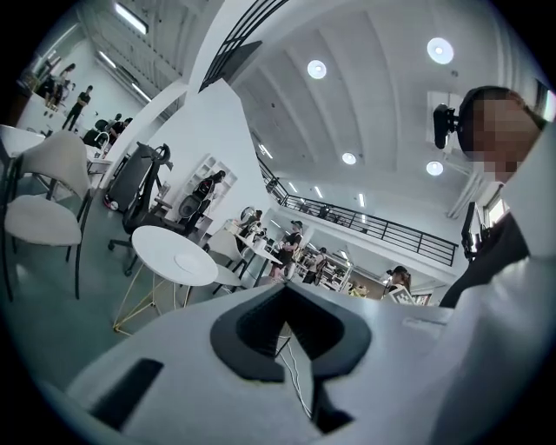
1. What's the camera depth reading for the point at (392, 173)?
4.36 m
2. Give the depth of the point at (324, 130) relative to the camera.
4.79 m
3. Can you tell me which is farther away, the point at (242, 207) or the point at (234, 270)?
the point at (242, 207)
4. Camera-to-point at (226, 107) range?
2.54 m
